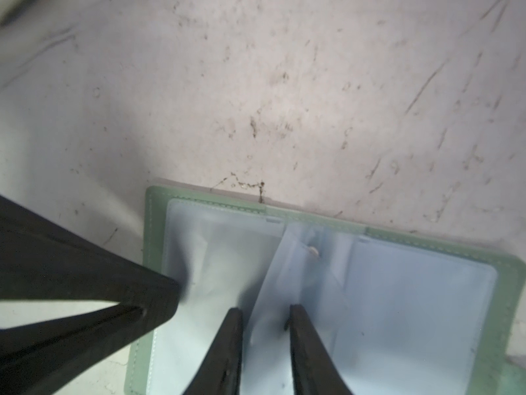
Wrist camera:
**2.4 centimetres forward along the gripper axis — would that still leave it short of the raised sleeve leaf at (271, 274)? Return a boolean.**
false

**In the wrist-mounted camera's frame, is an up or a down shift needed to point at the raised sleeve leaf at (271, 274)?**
up

